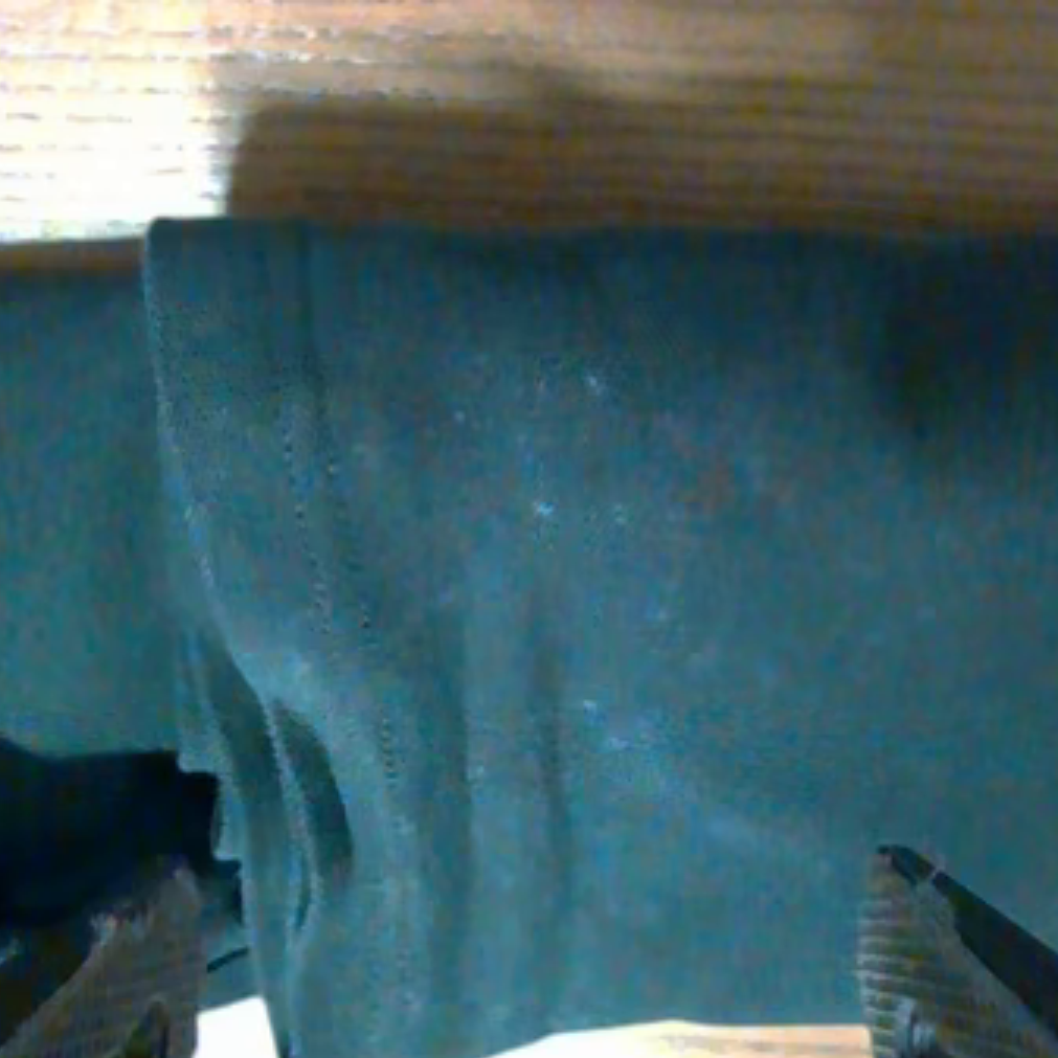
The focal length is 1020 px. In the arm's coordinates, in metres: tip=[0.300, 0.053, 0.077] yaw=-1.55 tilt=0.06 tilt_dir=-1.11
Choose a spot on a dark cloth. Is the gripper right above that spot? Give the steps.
Dark cloth: at (642, 563)
Where the gripper would land: (502, 632)
Gap right in the image ~ 0.020 m
Gap up in the image ~ 0.012 m
Image right, in the arm's axes = (cos(yaw), sin(yaw)) = (cos(-1.55), sin(-1.55)) = (0.021, -1.000)
Image up, in the arm's axes = (-sin(yaw), cos(yaw)) = (1.000, 0.021)
Move = gap right * image right + gap up * image up = 0.020 * (0.021, -1.000) + 0.012 * (1.000, 0.021) = (0.012, -0.020) m
Goal = tip + move = (0.300, 0.053) + (0.012, -0.020) = (0.312, 0.033) m
Length of the move = sqrt(0.012**2 + (-0.020)**2) = 0.023 m
Lined up (within 0.02 m)? 0.023 >= 0.02, so no
